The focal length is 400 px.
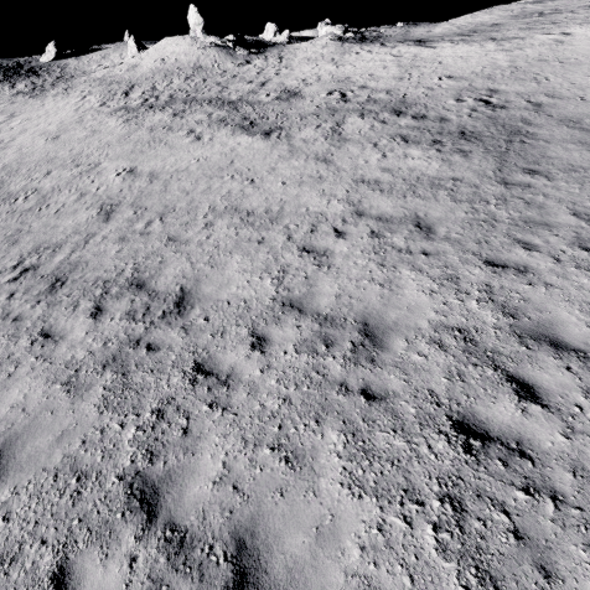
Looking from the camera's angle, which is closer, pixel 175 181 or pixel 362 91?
pixel 175 181

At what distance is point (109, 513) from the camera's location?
461 centimetres

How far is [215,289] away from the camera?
8.72 meters

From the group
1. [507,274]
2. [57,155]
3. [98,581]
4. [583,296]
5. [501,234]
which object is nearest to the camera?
[98,581]

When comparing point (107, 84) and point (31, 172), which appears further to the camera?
point (107, 84)

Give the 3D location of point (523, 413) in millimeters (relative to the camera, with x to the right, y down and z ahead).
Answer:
(2847, 1479, 4764)

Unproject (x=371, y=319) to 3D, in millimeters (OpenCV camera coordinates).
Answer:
(1352, 442, 6927)

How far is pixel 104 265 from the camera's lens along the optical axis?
1072 cm

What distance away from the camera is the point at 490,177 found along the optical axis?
433 inches

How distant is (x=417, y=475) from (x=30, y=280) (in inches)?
428

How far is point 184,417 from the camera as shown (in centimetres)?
571

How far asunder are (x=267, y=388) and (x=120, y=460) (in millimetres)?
2155

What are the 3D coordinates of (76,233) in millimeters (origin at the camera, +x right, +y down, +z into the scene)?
(-6951, -1916, 13016)

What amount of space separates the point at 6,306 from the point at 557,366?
11.4 m

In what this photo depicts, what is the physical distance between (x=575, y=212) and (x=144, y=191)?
13628 mm

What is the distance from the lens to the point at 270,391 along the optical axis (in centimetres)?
585

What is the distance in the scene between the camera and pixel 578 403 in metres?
4.75

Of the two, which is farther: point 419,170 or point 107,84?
point 107,84

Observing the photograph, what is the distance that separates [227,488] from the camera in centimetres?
460

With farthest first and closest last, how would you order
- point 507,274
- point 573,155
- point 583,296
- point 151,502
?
point 573,155, point 507,274, point 583,296, point 151,502

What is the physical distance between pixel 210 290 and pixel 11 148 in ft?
82.3

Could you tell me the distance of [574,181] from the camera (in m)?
10.0

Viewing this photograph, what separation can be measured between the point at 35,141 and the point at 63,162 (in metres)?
7.92
